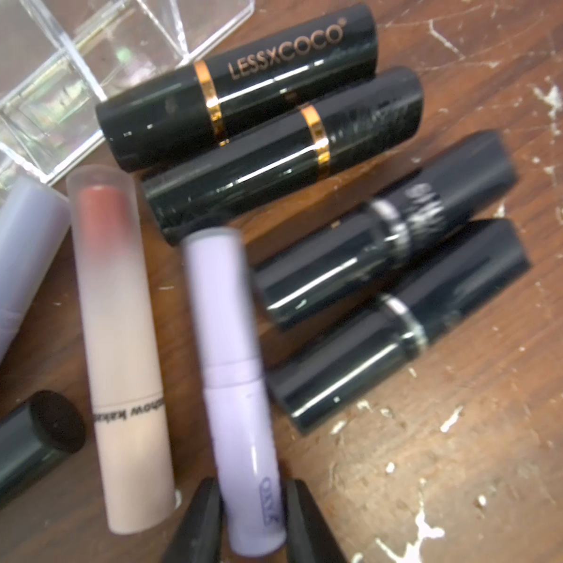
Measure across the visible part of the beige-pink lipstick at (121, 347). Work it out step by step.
Actual size ~ 1.9 cm
Endpoints: (85, 353), (156, 343)
Size in the image = sqrt((156 - 85)**2 + (353 - 343)**2) = 72 px
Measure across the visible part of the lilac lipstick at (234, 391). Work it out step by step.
Actual size ~ 1.7 cm
Endpoints: (204, 397), (265, 387)
Size in the image = sqrt((265 - 204)**2 + (397 - 387)**2) = 62 px
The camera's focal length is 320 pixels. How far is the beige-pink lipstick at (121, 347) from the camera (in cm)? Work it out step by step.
Distance = focal length * actual size / size in the image = 320 * 1.9 / 72 = 8.4 cm
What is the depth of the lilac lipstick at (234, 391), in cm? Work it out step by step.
Distance = focal length * actual size / size in the image = 320 * 1.7 / 62 = 8.8 cm
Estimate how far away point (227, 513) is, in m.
0.085
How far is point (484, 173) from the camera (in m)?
0.086
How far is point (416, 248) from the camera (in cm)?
8.8
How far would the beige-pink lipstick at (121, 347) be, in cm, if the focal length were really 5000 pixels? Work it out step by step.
Distance = focal length * actual size / size in the image = 5000 * 1.9 / 72 = 131.9 cm
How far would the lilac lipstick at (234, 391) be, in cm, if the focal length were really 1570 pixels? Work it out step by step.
Distance = focal length * actual size / size in the image = 1570 * 1.7 / 62 = 43.0 cm
